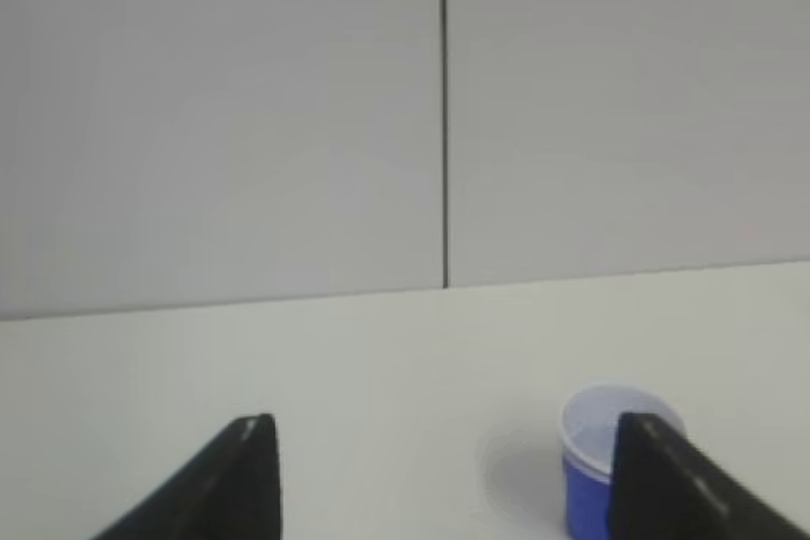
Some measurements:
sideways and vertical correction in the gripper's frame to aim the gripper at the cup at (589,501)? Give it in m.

To center the cup at (589,501) on the tool axis, the gripper moves 0.082 metres right and 0.197 metres down.

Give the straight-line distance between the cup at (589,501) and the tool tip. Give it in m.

The fingertips are 0.326 metres from the cup at (589,501).

